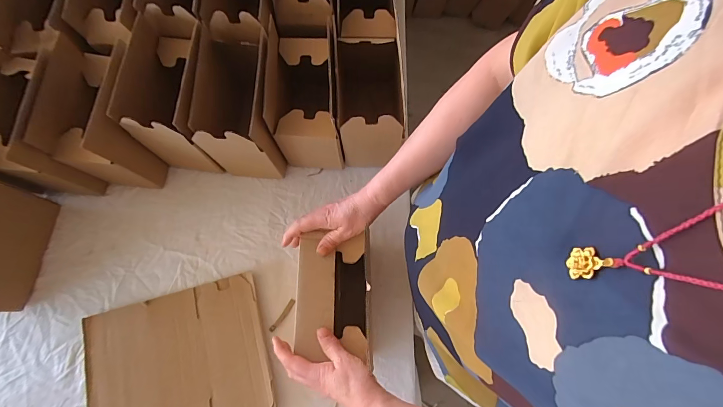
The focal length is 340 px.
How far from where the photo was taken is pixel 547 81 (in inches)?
9.29

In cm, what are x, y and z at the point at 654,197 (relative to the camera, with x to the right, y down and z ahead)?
(13.0, -0.3, 15.2)

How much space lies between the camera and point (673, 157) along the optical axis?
145 millimetres

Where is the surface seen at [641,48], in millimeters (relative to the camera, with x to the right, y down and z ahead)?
(137, -76, 167)

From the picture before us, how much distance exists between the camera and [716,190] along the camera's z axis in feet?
0.428

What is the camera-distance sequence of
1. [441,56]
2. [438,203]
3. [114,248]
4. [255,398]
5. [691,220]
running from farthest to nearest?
[441,56], [114,248], [255,398], [438,203], [691,220]

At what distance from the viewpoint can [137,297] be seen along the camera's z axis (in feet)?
1.986

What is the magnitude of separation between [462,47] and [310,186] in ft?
4.207

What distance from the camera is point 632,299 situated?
0.161m

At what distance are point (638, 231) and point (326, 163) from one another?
0.546 metres

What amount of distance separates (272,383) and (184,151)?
41.6cm

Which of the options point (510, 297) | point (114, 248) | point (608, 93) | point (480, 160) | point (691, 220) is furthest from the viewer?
point (114, 248)

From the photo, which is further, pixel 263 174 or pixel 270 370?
pixel 263 174

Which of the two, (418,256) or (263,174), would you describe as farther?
(263,174)

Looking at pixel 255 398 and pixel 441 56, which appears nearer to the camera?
pixel 255 398

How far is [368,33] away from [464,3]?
3.883 ft

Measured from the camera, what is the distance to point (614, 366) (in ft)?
0.542

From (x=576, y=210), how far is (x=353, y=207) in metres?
0.317

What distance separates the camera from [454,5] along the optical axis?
1.532 meters

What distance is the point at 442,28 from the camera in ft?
5.217

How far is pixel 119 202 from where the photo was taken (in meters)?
0.655

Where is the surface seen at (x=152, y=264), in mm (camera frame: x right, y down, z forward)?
(-380, 110, 621)

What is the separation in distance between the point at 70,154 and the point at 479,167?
0.637 metres
